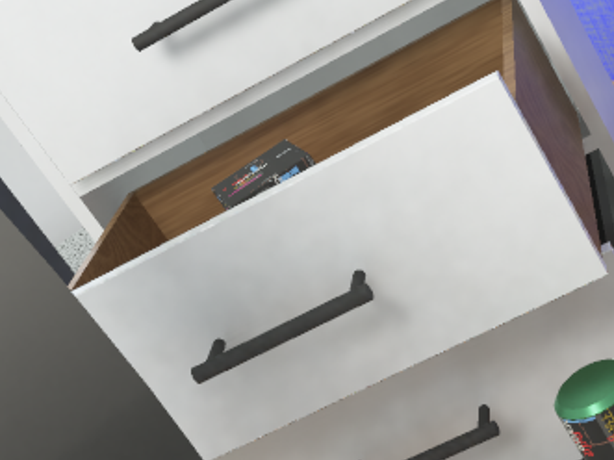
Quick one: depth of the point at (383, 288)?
About 76.8 centimetres.
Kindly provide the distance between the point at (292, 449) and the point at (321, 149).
Roughly 26.3 centimetres.
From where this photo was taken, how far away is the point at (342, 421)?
Somewhere near 89.1 centimetres.
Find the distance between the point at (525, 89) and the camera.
Around 79.6 centimetres.
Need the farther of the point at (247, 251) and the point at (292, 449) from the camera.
The point at (292, 449) is more distant.
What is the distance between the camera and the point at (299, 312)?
Depth: 78.3 centimetres.
